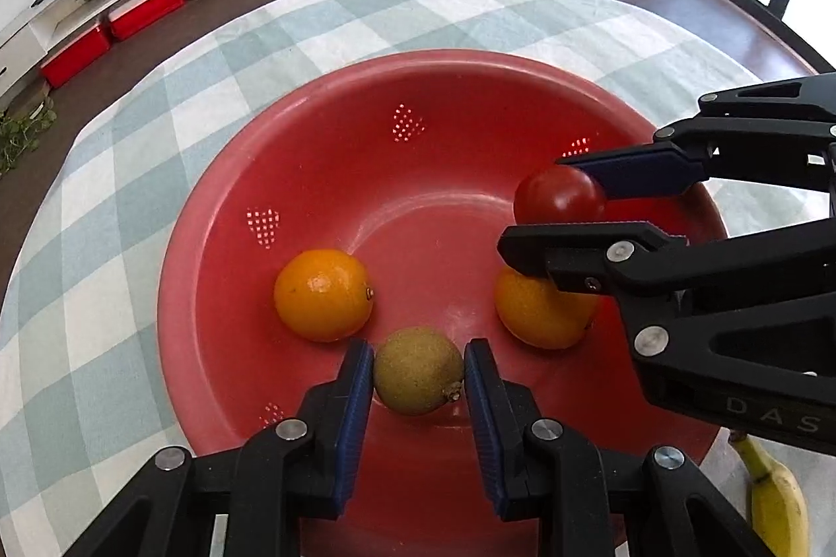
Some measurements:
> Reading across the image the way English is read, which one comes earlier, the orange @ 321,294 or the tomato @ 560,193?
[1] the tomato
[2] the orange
[2] the orange
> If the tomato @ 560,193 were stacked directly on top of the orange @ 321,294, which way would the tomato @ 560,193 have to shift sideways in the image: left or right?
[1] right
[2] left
[2] left
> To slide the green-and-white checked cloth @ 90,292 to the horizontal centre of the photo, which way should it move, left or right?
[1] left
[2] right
[2] right
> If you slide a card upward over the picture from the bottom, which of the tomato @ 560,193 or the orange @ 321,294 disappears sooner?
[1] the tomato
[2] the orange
[2] the orange
